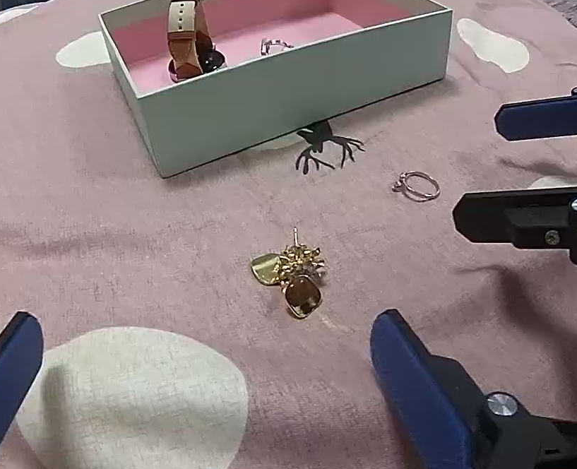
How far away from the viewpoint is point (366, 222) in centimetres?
18.6

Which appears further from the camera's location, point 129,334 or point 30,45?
point 30,45

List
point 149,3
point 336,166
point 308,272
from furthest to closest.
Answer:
point 149,3, point 336,166, point 308,272

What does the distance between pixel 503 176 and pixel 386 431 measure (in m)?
0.144

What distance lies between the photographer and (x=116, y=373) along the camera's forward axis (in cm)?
11.7

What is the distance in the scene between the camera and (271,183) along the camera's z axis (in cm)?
20.4

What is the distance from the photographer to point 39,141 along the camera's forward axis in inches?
8.63

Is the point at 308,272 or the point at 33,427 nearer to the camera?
the point at 33,427

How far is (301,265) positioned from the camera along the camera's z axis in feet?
0.552

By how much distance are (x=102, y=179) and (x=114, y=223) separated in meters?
0.037

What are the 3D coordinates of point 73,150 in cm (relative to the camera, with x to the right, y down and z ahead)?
(-11.8, -4.6, 21.6)

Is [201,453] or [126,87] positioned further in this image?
[126,87]

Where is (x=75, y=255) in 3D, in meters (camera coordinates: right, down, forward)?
(-0.087, 0.010, 0.163)

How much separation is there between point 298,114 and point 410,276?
4.31 inches

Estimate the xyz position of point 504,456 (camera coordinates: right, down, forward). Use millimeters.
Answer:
(39, 38, 62)

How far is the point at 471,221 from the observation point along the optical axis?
0.142 metres

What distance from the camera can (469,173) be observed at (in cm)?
20.4

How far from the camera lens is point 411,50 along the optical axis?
0.235 metres

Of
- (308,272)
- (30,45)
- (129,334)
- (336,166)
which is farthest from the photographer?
(30,45)

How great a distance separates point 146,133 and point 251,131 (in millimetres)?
55

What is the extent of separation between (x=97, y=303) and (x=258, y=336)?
0.198ft

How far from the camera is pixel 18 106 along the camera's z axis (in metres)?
0.246

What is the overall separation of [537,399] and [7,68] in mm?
406
